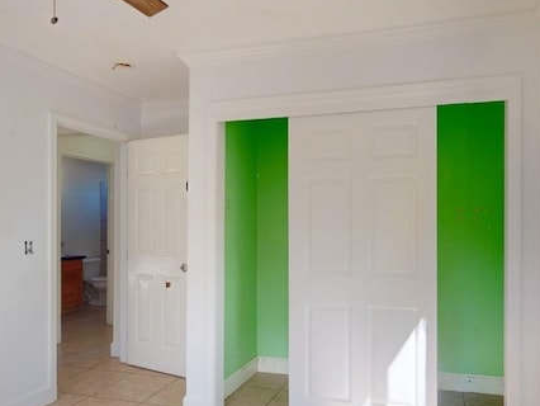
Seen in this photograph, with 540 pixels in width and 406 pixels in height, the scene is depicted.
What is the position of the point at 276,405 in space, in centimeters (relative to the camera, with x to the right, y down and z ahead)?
(6, 149, 271)

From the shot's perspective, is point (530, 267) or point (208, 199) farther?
point (208, 199)

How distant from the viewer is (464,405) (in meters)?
2.50

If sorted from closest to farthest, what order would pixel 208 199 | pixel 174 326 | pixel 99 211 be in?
pixel 208 199
pixel 174 326
pixel 99 211

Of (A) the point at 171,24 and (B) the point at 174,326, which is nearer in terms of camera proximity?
(A) the point at 171,24

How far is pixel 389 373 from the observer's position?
2.20 m

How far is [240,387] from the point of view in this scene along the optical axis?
3.06 metres

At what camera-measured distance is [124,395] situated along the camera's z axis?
302 centimetres

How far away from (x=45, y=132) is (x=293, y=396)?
104 inches

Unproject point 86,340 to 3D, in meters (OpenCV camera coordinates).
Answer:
(-2.02, 1.56, 4.46)

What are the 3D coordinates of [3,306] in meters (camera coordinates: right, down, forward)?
(-1.77, 0.71, 2.77)

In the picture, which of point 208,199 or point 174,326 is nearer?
point 208,199

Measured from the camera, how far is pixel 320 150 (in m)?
2.45

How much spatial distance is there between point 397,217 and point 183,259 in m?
1.96

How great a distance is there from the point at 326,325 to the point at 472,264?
1286mm

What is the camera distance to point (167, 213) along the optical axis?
137 inches

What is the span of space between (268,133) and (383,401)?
2274 millimetres

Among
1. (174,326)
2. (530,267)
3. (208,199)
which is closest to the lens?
(530,267)

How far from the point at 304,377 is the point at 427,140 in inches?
67.4

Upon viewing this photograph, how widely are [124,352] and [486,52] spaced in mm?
3848

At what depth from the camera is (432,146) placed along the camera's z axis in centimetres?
214

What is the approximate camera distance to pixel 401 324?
7.16ft

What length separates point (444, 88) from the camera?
2.11 m
